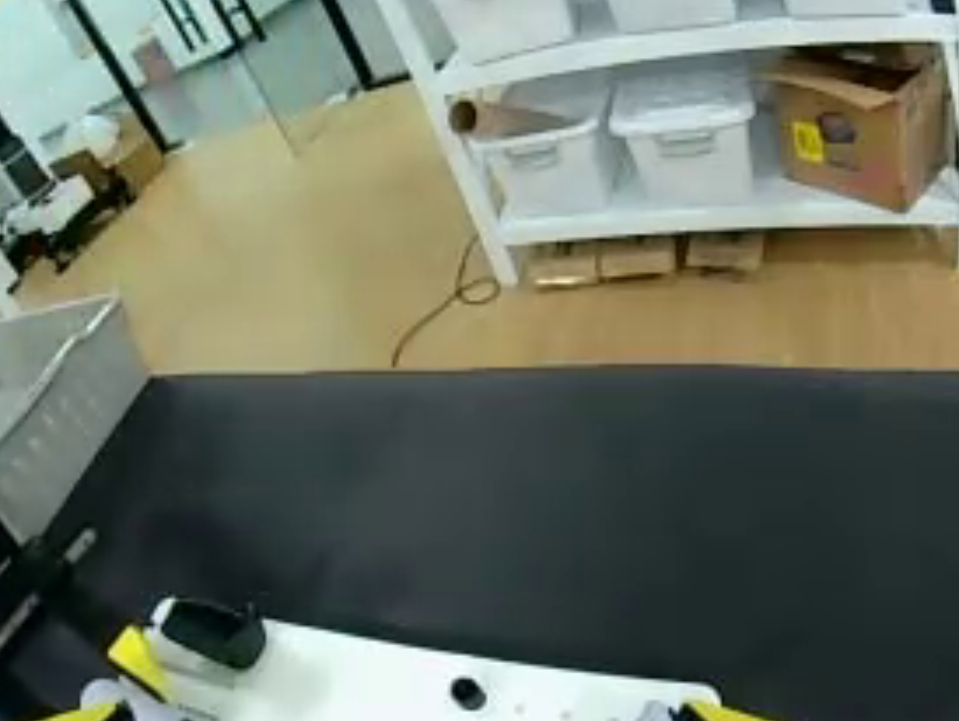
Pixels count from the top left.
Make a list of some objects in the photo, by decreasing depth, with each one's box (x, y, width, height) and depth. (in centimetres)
- cardboard box: [525, 242, 73, 45]; 173.4 cm
- cardboard box: [598, 234, 81, 46]; 165.8 cm
- cardboard box: [686, 231, 80, 42]; 155.8 cm
- white storage bin: [469, 77, 151, 140]; 155.2 cm
- white storage bin: [609, 70, 147, 140]; 134.8 cm
- cardboard box: [766, 46, 186, 168]; 114.4 cm

